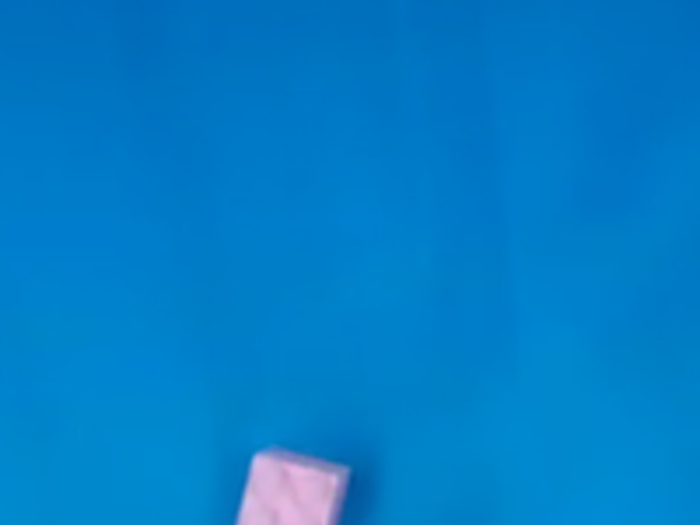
How much distance separates the camera from the point at x=687, y=12? Answer in meters. -> 0.28
Can you tell how far the point at x=593, y=491 is from the camera? Answer in meters. -> 0.29
Quick one: depth of the point at x=201, y=159? Answer in meters. -> 0.30
the point at x=236, y=302 further than 0.49 m from cam
(Y/N) -> N
how far between the point at x=687, y=12 and the point at x=498, y=194
Answer in meters. -> 0.05
Give me the depth of the point at x=498, y=194. Answer in meters. -> 0.29
